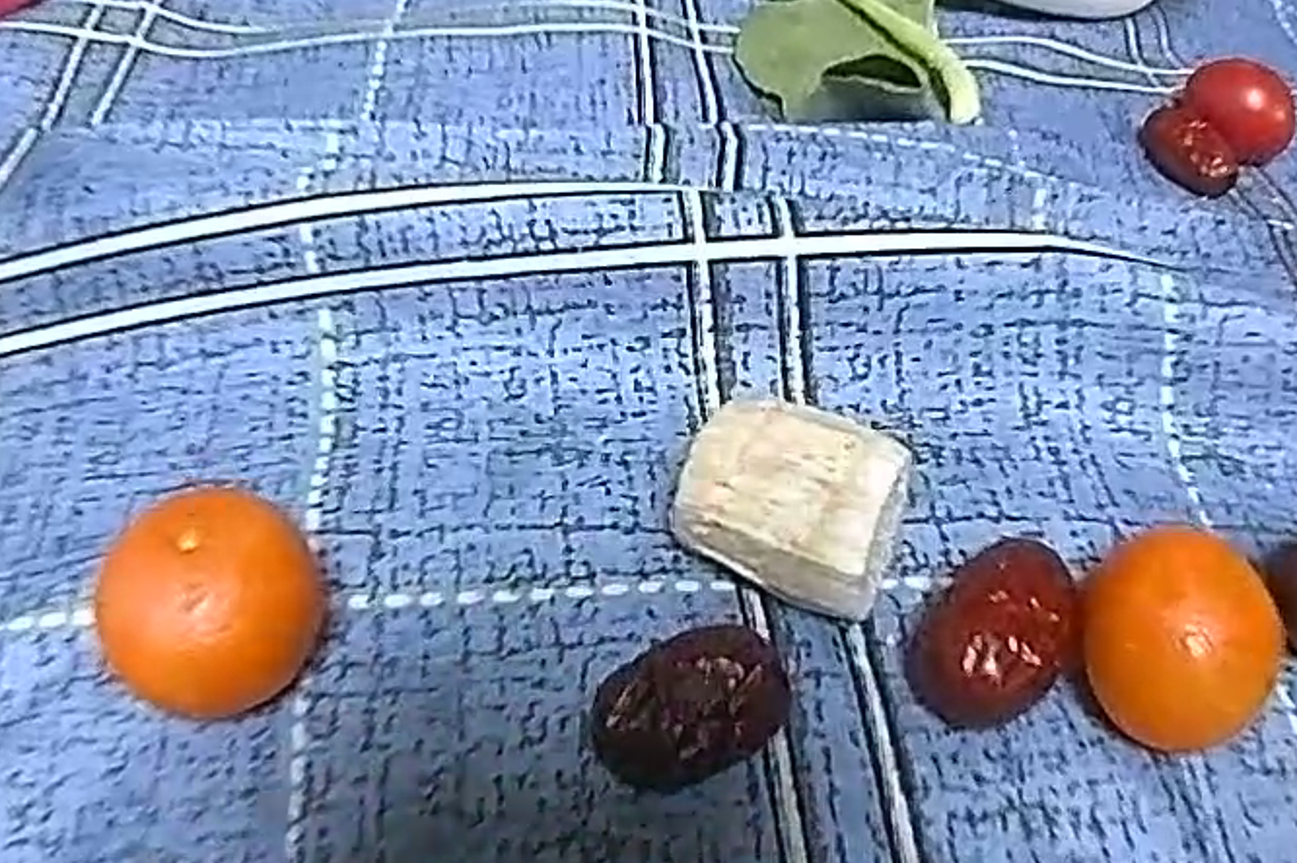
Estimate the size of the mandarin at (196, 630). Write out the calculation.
True span: about 3.3 cm
Opposite edges: (158, 708), (263, 497)
Apparent span = sqrt((263 - 158)^2 + (708 - 497)^2) = 236 px
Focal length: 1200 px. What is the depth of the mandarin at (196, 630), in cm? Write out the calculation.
Depth = focal length * true span / apparent span = 1200 * 3.3 / 236 = 16.8 cm
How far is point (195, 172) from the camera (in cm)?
20.6
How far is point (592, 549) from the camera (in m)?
0.191
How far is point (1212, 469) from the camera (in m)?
0.211
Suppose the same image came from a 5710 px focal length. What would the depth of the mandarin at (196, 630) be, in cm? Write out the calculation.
Depth = focal length * true span / apparent span = 5710 * 3.3 / 236 = 79.8 cm
